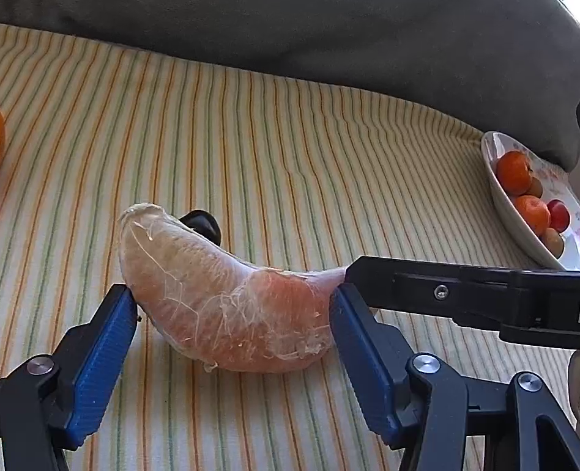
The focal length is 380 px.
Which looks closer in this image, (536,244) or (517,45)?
(536,244)

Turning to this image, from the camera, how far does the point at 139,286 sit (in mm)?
109

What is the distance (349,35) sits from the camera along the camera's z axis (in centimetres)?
25.5

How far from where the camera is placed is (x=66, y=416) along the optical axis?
61 millimetres

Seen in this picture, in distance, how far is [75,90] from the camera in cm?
18.6

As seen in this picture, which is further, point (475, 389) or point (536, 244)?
point (536, 244)

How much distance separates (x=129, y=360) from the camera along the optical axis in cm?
12.6

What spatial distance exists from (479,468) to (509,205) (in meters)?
0.186

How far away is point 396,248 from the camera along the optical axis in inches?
8.49

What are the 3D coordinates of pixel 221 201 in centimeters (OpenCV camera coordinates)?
(-3.4, -1.7, 18.5)

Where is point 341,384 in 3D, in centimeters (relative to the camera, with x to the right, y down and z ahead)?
(2.4, 6.4, 15.2)

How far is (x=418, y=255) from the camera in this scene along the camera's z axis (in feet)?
0.724

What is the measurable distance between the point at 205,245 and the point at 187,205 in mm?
66

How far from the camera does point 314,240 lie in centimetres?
19.5

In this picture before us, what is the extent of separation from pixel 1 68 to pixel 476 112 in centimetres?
42.7

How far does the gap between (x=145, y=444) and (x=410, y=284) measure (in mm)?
105

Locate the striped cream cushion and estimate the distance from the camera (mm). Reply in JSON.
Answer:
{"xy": [303, 167], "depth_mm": 228}

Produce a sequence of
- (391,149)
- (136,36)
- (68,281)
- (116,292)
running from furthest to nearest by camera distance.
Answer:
1. (391,149)
2. (136,36)
3. (68,281)
4. (116,292)

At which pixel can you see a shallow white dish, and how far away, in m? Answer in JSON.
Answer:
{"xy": [506, 204], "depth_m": 0.256}
